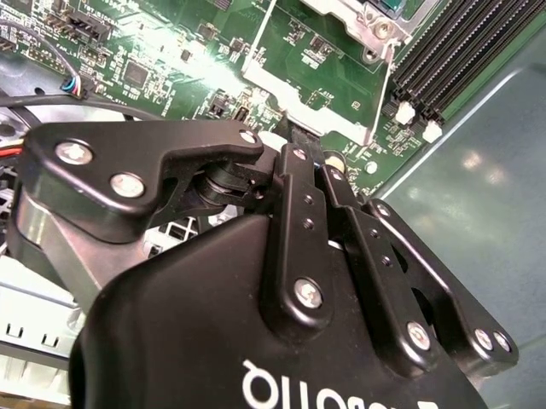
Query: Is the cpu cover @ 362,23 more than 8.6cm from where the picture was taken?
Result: Yes
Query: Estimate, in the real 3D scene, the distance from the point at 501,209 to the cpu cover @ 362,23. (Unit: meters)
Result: My estimate is 0.111m.
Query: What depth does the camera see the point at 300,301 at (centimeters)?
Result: That's 6.7cm.
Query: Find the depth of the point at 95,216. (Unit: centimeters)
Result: Estimated at 6.9cm.
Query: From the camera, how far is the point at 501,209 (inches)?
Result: Somewhere near 6.3in.
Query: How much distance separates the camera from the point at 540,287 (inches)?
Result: Approximately 11.0in.
